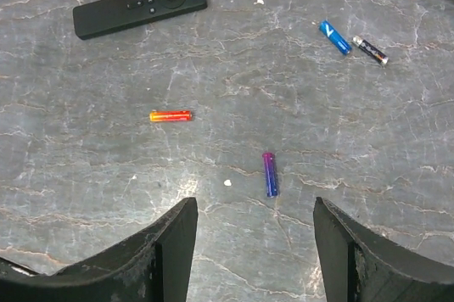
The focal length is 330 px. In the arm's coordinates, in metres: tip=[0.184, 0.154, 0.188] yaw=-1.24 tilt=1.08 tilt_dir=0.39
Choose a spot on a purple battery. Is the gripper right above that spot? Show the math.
Purple battery: pixel (269, 157)
Spot straight below the gripper: (276, 220)
Gap right in the picture ≈ -0.005 m
Gap up in the picture ≈ 0.061 m
Picture right, in the arm's axes = (cos(yaw), sin(yaw)) = (cos(-1.24), sin(-1.24)) = (0.325, -0.946)
Picture up, in the arm's axes = (-sin(yaw), cos(yaw)) = (0.946, 0.325)
Move = gap right · picture right + gap up · picture up = -0.005 · (0.325, -0.946) + 0.061 · (0.946, 0.325) = (0.056, 0.025) m
Target = tip + move = (0.184, 0.154) + (0.056, 0.025) = (0.240, 0.179) m
Distance to move = √(0.056² + 0.025²) = 0.061 m
Lined up (within 0.02 m)? 0.061 ≥ 0.02, so no
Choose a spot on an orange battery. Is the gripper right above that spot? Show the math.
Orange battery: pixel (184, 114)
Spot straight below the gripper: (276, 220)
Gap right in the picture ≈ -0.090 m
Gap up in the picture ≈ 0.107 m
Picture right, in the arm's axes = (cos(yaw), sin(yaw)) = (cos(-1.24), sin(-1.24)) = (0.325, -0.946)
Picture up, in the arm's axes = (-sin(yaw), cos(yaw)) = (0.946, 0.325)
Move = gap right · picture right + gap up · picture up = -0.090 · (0.325, -0.946) + 0.107 · (0.946, 0.325) = (0.072, 0.120) m
Target = tip + move = (0.184, 0.154) + (0.072, 0.120) = (0.256, 0.274) m
Distance to move = √(0.072² + 0.120²) = 0.140 m
Lined up (within 0.02 m)? 0.140 ≥ 0.02, so no
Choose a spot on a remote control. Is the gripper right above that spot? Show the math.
Remote control: pixel (167, 0)
Spot straight below the gripper: (276, 220)
Gap right in the picture ≈ -0.114 m
Gap up in the picture ≈ 0.239 m
Picture right, in the arm's axes = (cos(yaw), sin(yaw)) = (cos(-1.24), sin(-1.24)) = (0.325, -0.946)
Picture up, in the arm's axes = (-sin(yaw), cos(yaw)) = (0.946, 0.325)
Move = gap right · picture right + gap up · picture up = -0.114 · (0.325, -0.946) + 0.239 · (0.946, 0.325) = (0.189, 0.186) m
Target = tip + move = (0.184, 0.154) + (0.189, 0.186) = (0.373, 0.340) m
Distance to move = √(0.189² + 0.186²) = 0.265 m
Lined up (within 0.02 m)? 0.265 ≥ 0.02, so no
